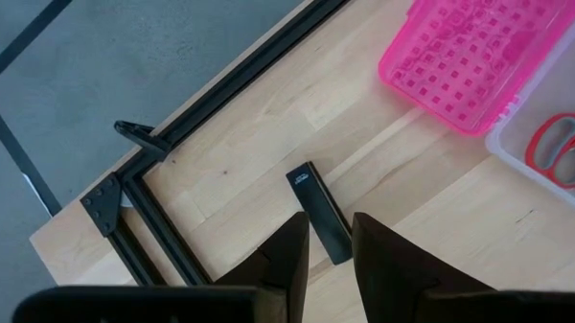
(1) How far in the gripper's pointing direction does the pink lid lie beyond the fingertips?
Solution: Estimated 0.279 meters.
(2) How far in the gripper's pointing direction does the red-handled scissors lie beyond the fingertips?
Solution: Estimated 0.230 meters.
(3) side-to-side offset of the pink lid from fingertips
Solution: 0.177 meters to the right, roughly.
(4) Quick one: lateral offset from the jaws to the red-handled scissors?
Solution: I'd say 0.273 meters to the right.
